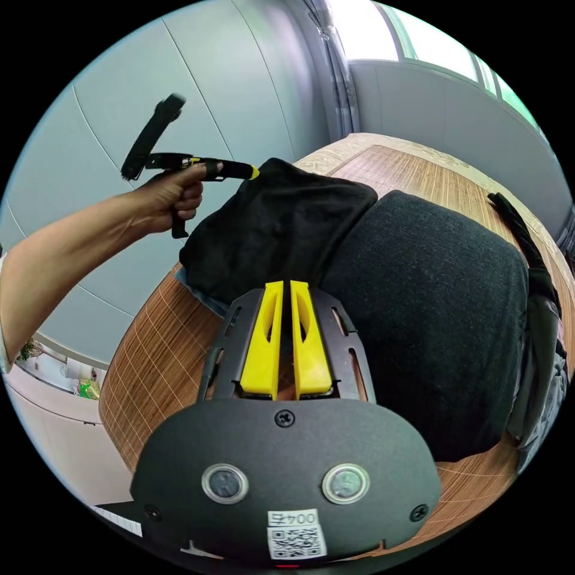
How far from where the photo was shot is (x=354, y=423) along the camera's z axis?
0.135ft

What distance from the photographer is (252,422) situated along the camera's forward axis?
0.142 ft

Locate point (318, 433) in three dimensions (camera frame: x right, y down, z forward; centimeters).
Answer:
(1.0, 4.3, 4.0)

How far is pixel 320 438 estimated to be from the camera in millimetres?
39

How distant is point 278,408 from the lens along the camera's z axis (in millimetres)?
47

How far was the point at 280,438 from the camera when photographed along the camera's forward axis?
0.129 ft

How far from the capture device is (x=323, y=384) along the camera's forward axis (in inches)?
2.37

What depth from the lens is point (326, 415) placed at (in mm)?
44

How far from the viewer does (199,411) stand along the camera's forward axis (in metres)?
0.045

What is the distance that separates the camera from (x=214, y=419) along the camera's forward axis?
43 mm
